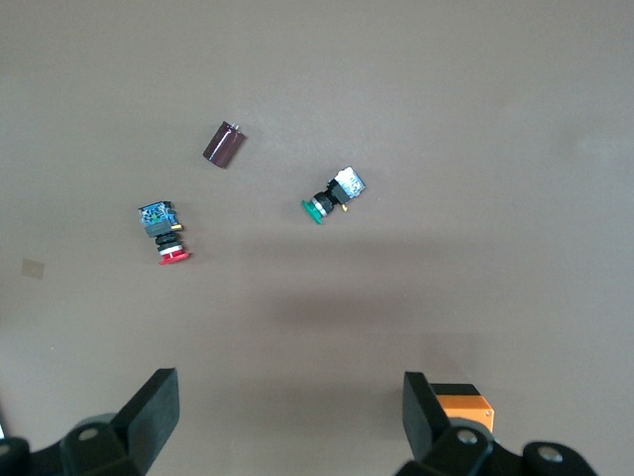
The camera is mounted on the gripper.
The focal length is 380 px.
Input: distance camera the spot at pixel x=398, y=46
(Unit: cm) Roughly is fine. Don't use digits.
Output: Forty-seven centimetres
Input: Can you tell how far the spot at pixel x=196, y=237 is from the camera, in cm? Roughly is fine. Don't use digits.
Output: Fifty-one centimetres
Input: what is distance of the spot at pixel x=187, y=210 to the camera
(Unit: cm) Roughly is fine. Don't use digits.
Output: Fifty-one centimetres
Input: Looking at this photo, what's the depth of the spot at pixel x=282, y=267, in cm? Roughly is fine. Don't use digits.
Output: Fifty-two centimetres
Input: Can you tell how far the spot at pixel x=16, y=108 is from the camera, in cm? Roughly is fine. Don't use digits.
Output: Forty-nine centimetres
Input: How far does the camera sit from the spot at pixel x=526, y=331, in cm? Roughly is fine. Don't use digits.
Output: Fifty-three centimetres
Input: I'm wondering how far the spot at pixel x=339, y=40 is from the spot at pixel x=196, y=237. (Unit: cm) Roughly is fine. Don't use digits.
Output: Thirty-one centimetres
